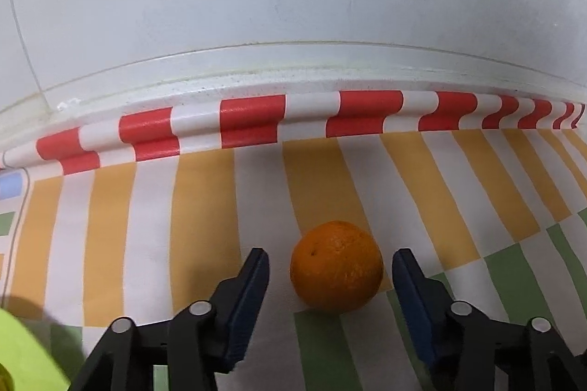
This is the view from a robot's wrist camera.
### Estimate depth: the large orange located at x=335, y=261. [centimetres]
10.5 centimetres

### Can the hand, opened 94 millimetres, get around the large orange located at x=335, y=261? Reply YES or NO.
YES

